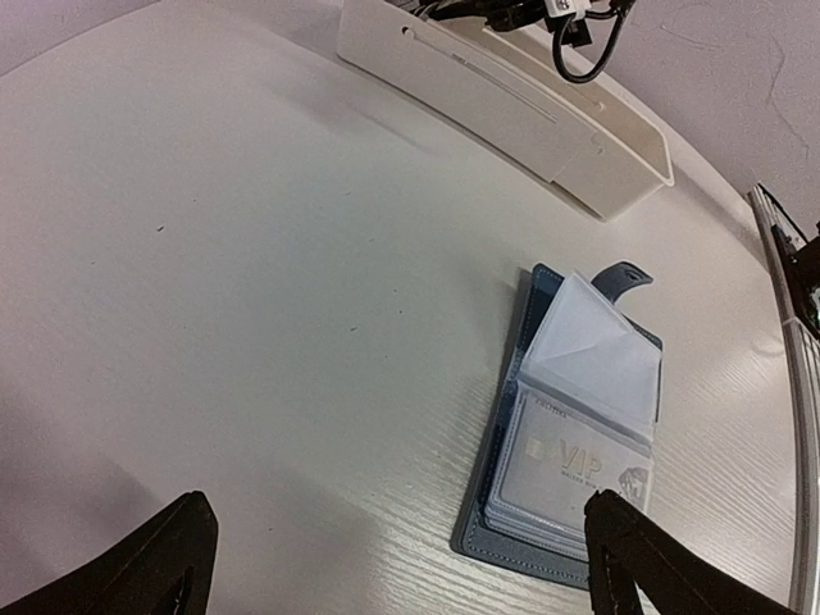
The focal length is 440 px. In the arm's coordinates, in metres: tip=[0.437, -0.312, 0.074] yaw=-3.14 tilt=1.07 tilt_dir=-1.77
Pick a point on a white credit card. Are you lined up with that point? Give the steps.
White credit card: at (561, 460)
Spot straight below the gripper: (337, 536)
Offset right in the image ≈ 0.097 m
Offset up in the image ≈ 0.032 m
Image right, in the arm's axes = (cos(yaw), sin(yaw)) = (cos(-3.14), sin(-3.14)) = (-1.000, -0.002)
Image up, in the arm's axes = (-sin(yaw), cos(yaw)) = (0.002, -1.000)
Move = offset right · image right + offset up · image up = 0.097 · (-1.000, -0.002) + 0.032 · (0.002, -1.000) = (-0.097, -0.032) m
Target = tip + move = (0.437, -0.312) + (-0.097, -0.032) = (0.340, -0.344) m
Length of the move = √((-0.097)² + (-0.032)²) = 0.102 m
Lined up (within 0.02 m)? 0.102 ≥ 0.02, so no
